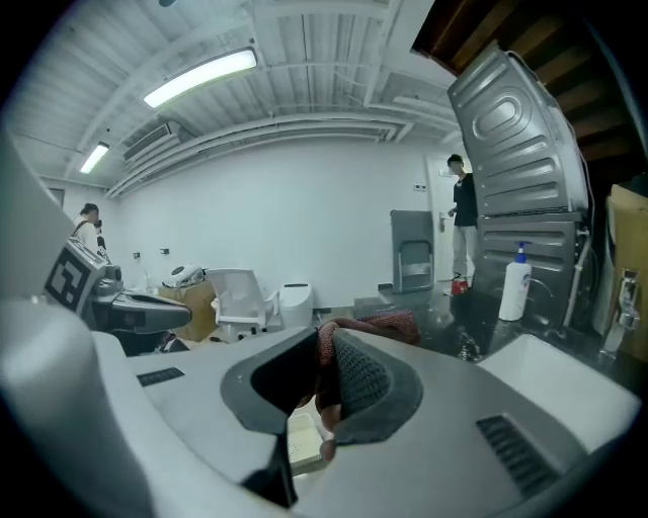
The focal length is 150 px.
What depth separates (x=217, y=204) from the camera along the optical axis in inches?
79.03

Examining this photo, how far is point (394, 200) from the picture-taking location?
6.670ft

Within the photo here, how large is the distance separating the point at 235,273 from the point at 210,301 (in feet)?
3.471

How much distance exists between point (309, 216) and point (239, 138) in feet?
4.879

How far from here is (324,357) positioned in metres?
0.091

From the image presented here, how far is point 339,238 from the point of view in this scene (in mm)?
2060

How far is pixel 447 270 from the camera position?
6.972ft

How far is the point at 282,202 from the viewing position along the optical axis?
6.619 ft

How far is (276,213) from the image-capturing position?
2.028 m

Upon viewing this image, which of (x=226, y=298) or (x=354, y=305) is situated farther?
(x=354, y=305)

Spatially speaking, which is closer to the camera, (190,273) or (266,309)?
(266,309)

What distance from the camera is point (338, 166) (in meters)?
1.990

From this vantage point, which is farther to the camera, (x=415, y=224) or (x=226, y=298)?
(x=415, y=224)

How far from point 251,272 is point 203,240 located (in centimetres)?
169.5

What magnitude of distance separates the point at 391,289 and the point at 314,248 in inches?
49.05

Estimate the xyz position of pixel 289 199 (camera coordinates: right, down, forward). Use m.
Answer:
(-0.491, -0.738, 2.016)

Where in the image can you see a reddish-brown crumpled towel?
(380, 327)

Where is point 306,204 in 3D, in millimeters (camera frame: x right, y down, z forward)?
(-252, -661, 2023)
